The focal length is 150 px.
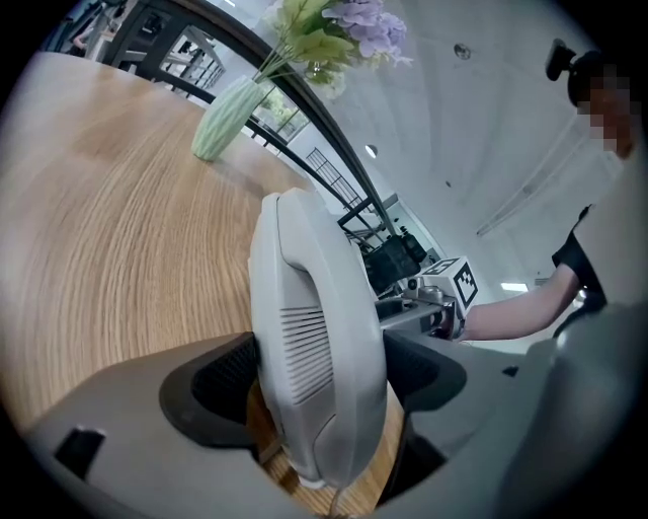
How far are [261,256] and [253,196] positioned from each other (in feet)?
0.586

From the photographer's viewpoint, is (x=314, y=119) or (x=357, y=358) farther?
(x=314, y=119)

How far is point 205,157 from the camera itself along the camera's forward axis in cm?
15.9

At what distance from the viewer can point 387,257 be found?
6.011 feet

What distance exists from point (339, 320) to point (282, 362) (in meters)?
0.035

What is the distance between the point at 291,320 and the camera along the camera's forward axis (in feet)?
0.238

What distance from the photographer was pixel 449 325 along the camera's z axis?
170mm

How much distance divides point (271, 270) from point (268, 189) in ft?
0.841

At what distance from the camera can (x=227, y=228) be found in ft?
0.469

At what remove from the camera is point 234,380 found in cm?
5.4

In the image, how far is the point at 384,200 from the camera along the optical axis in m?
6.196

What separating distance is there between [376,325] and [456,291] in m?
0.176

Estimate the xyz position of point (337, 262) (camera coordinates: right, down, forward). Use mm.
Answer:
(7, 1, 74)

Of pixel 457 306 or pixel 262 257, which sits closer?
pixel 262 257

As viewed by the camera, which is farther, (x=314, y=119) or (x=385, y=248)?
(x=385, y=248)

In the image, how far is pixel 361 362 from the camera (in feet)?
0.200

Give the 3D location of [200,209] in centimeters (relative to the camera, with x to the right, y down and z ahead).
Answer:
(-12.3, -5.1, 12.6)
